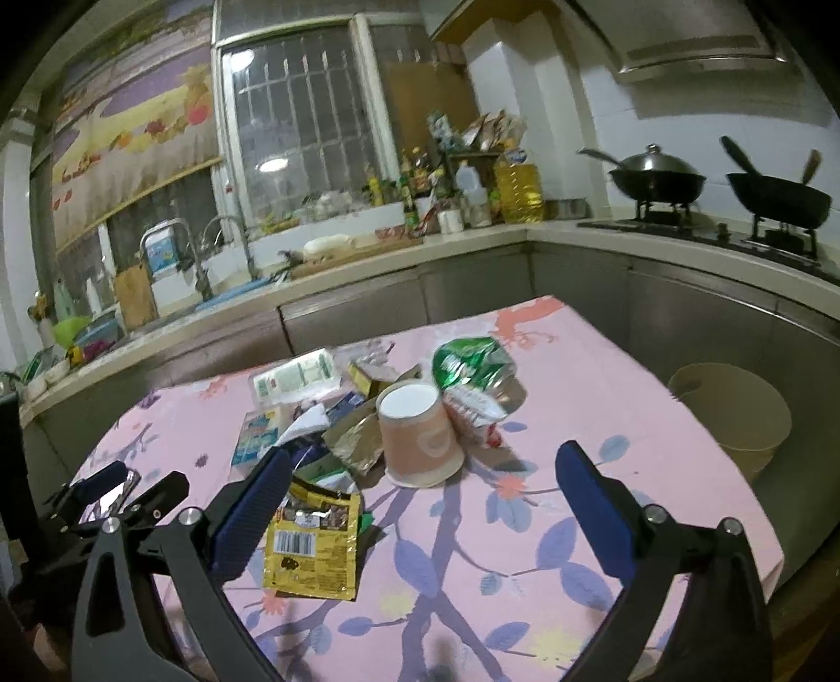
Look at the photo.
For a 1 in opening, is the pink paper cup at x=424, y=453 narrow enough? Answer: No.
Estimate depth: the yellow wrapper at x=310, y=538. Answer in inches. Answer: Approx. 8.7 in.
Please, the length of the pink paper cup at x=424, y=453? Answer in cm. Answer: Approx. 9.9 cm.
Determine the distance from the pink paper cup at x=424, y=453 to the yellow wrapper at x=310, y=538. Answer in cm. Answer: Approx. 12.2 cm.
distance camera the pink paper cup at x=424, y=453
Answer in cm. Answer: Approx. 26.4 cm.
